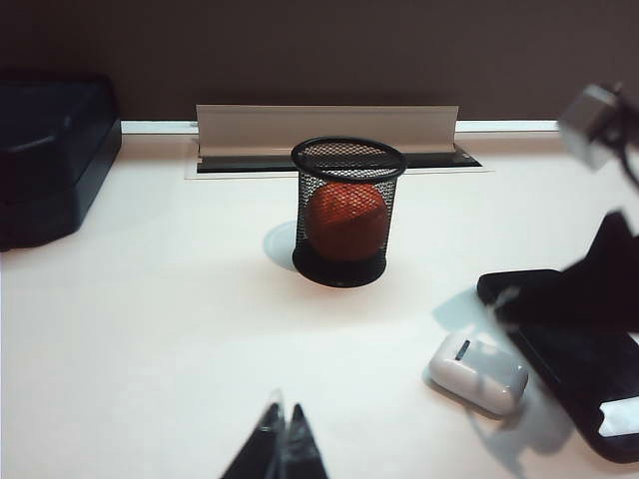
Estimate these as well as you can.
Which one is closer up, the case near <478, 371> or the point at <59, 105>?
case near <478, 371>
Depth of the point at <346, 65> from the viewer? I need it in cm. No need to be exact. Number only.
63
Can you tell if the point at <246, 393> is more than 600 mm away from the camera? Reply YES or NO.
NO
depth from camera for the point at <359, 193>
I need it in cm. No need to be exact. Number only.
33
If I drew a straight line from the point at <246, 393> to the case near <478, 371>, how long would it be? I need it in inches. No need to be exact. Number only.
6
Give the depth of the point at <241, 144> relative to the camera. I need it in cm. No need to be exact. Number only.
62
